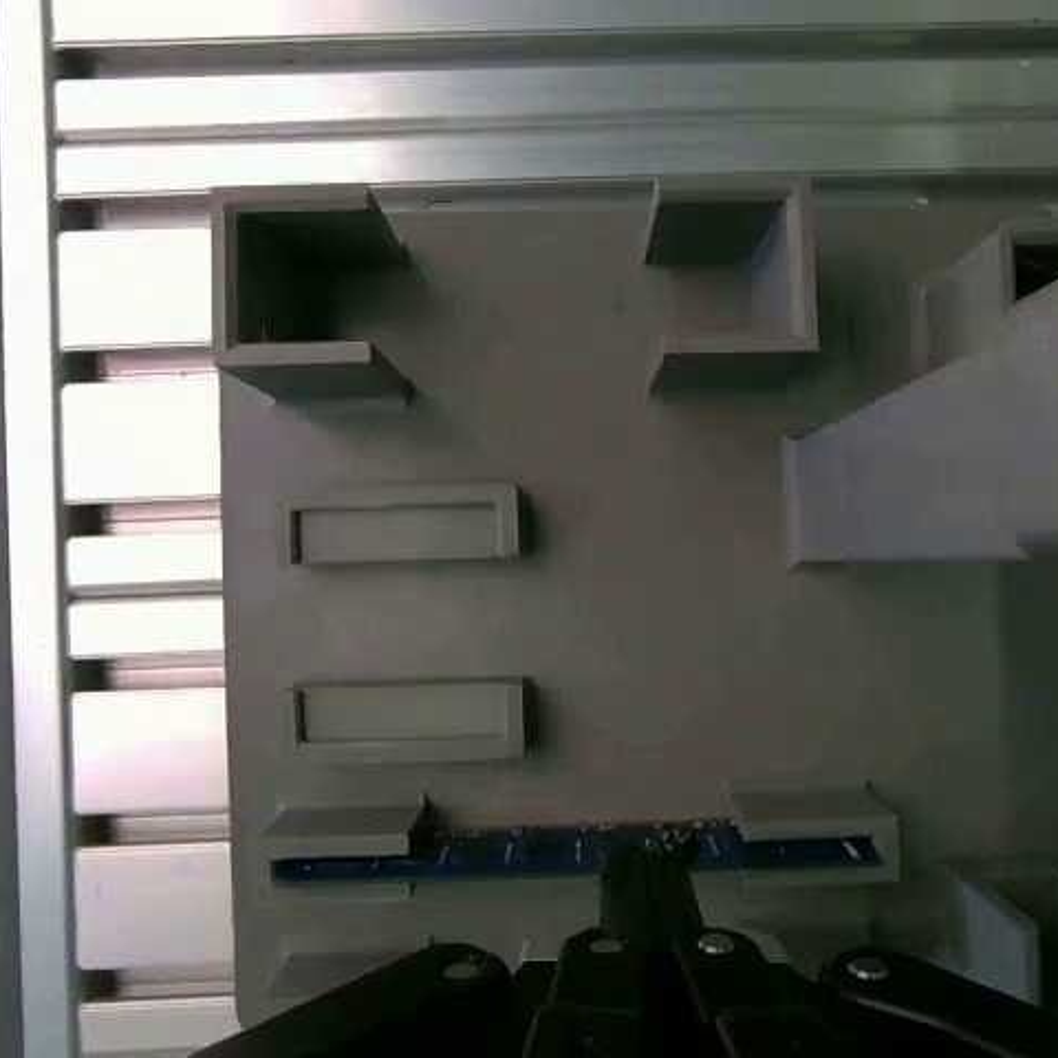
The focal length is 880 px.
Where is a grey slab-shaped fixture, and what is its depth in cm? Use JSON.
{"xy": [728, 247], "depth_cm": 21.0}
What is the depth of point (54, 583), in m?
0.22
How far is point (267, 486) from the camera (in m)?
0.22
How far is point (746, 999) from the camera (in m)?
0.10
